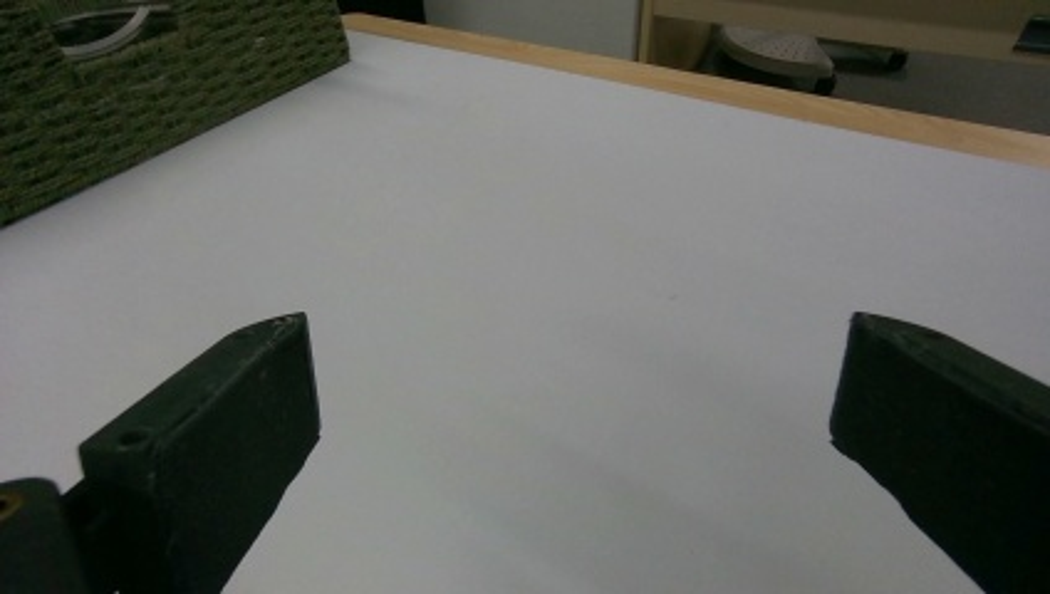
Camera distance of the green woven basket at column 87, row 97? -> 374 mm
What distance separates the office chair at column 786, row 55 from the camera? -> 1647 mm
